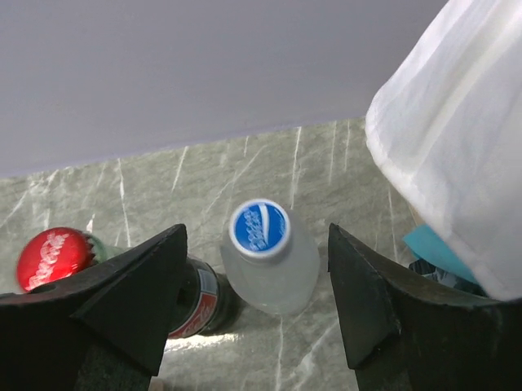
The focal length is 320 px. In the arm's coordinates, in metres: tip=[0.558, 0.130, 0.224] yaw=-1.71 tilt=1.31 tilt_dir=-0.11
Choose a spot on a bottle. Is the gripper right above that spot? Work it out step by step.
Bottle: pixel (269, 248)
Where the gripper would land: (256, 235)
Gap right in the picture ≈ 0.006 m
Gap up in the picture ≈ -0.006 m
Picture right, in the arm's axes = (cos(yaw), sin(yaw)) = (cos(-1.71), sin(-1.71)) = (-0.139, -0.990)
Picture up, in the arm's axes = (-sin(yaw), cos(yaw)) = (0.990, -0.139)
Move = gap right × picture right + gap up × picture up = 0.006 × (-0.139, -0.990) + (-0.006) × (0.990, -0.139) = (-0.007, -0.005) m
Target = tip + move = (0.558, 0.130) + (-0.007, -0.005) = (0.551, 0.125) m
Length of the move = √((-0.007)² + (-0.005)²) = 0.009 m
Lined up (within 0.02 m)? 0.009 < 0.02, so yes
